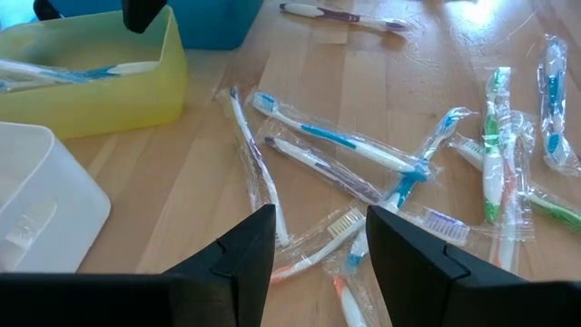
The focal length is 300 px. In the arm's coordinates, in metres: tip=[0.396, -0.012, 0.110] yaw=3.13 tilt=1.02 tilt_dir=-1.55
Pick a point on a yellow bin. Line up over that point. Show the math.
Yellow bin: at (83, 42)
Going straight down, the gripper lands at: (317, 298)
Offset right in the picture ≈ -0.256 m
Offset up in the picture ≈ 0.266 m
Picture right, in the arm's axes = (cos(yaw), sin(yaw)) = (cos(3.13), sin(3.13)) = (-1.000, 0.012)
Picture up, in the arm's axes = (-sin(yaw), cos(yaw)) = (-0.012, -1.000)
Move = offset right × picture right + offset up × picture up = -0.256 × (-1.000, 0.012) + 0.266 × (-0.012, -1.000) = (0.253, -0.269) m
Goal = tip + move = (0.396, -0.012) + (0.253, -0.269) = (0.649, -0.281) m
Distance to move = √(0.253² + (-0.269)²) = 0.369 m
Lined up before moving (within 0.02 m)? 0.369 ≥ 0.02, so no
